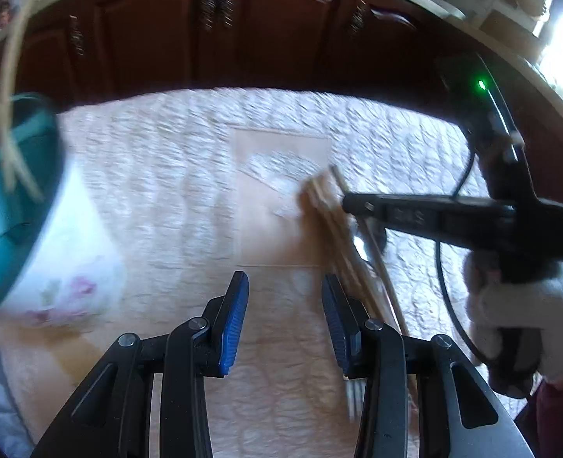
pixel <326, 102> depth from viewpoint	253 millimeters
pixel <348, 387> depth from viewpoint	168 millimeters
less depth (pixel <331, 380> vs pixel <453, 160>)	pixel <331, 380>
farther from camera (pixel <139, 138> vs pixel <288, 428>)	pixel <139, 138>
pixel <273, 18> depth from viewpoint	502 millimeters
measured distance pixel <288, 428> to pixel <453, 160>	398 millimeters
